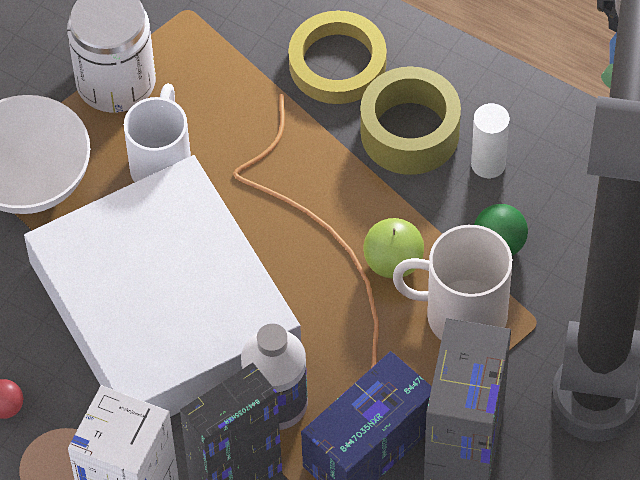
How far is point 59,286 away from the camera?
9.274 feet

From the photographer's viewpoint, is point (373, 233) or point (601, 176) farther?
point (373, 233)

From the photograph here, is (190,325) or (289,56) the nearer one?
(190,325)

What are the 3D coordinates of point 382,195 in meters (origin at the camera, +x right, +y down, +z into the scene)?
(0.066, -0.047, 2.944)

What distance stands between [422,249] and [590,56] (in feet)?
4.207

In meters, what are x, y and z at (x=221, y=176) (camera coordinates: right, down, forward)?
(-0.105, -0.068, 2.959)

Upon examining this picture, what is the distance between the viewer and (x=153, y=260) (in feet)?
9.319

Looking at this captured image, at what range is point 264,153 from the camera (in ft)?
9.734

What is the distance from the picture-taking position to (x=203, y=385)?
110.11 inches

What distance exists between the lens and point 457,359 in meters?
2.661

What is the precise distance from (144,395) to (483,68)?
1.827 ft

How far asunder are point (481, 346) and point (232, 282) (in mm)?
296

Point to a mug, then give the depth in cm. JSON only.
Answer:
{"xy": [156, 134], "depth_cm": 296.4}

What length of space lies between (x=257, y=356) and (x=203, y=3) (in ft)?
1.720

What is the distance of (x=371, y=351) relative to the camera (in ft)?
9.350

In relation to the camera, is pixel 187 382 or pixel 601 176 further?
pixel 187 382

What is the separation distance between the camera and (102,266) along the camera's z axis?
9.310ft

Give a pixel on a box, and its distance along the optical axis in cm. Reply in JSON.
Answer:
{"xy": [234, 430], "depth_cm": 263.3}

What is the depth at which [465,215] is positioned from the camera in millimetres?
2933
